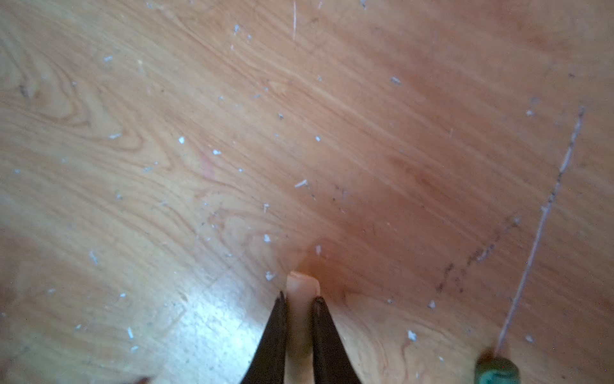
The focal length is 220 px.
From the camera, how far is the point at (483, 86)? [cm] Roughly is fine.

I'd estimate 11cm.

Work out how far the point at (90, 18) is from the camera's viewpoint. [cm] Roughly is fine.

It's roughly 11cm from the lens.

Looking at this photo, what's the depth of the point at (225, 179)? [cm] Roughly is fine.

I'd estimate 11cm.

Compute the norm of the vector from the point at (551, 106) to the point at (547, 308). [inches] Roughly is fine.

I'd say 4in.

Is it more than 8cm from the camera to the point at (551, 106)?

yep

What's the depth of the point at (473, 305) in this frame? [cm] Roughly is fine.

Estimated at 11cm.

